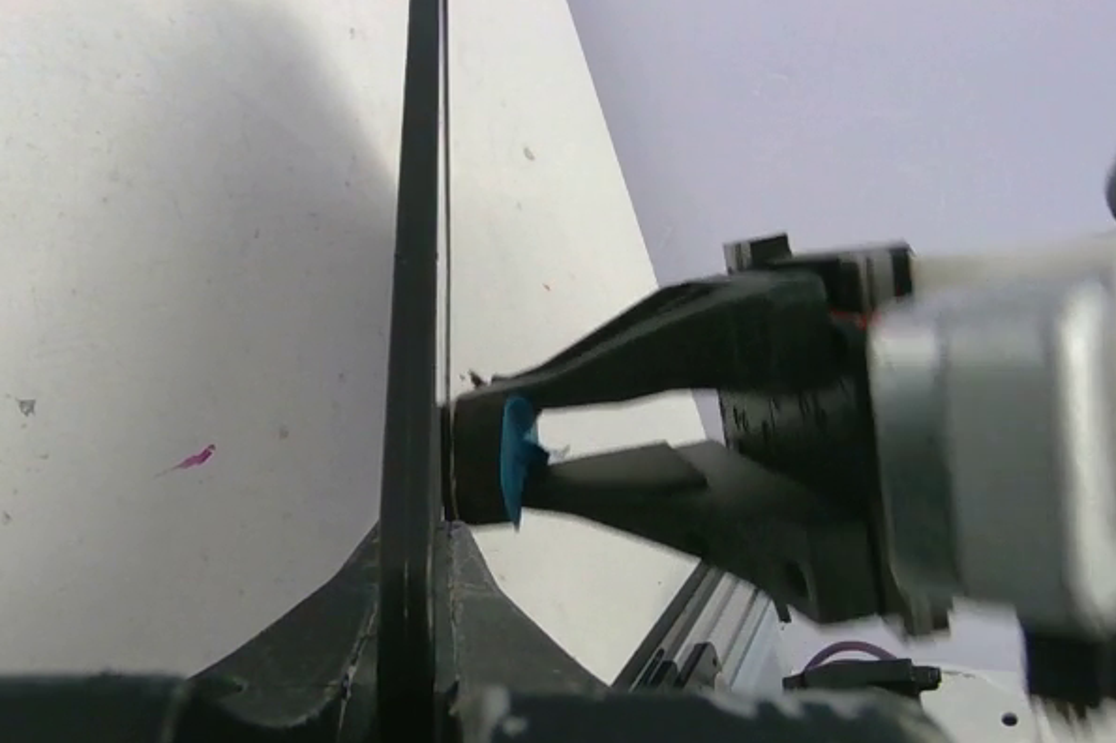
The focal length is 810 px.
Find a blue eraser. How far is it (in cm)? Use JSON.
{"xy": [524, 454], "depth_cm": 22.9}
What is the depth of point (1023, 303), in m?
0.095
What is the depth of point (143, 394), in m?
0.252
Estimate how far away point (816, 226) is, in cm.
65.3
